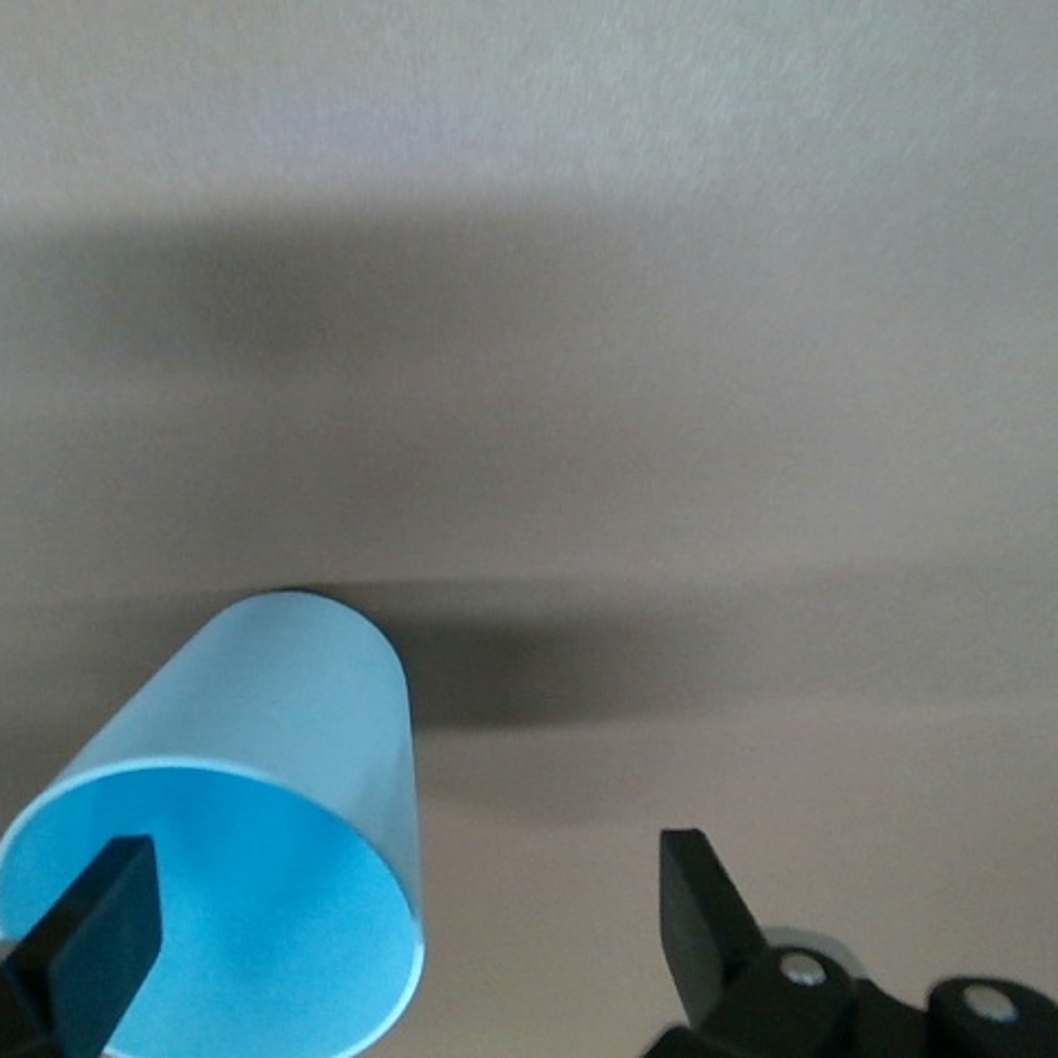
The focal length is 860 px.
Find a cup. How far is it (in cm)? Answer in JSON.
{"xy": [258, 759], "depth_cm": 13.9}
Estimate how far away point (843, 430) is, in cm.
19.4
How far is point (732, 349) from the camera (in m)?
0.187
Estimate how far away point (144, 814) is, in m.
0.191
